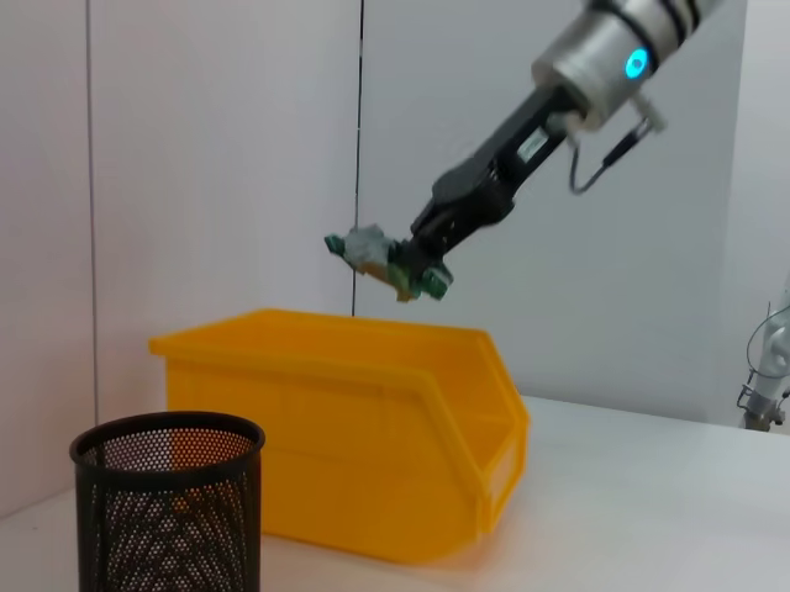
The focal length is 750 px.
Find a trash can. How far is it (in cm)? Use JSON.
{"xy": [168, 481], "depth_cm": 29.7}
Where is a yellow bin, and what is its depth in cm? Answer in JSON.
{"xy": [393, 422], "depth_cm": 41.6}
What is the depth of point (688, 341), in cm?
76.4
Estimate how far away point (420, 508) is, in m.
0.42
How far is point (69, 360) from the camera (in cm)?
52.3
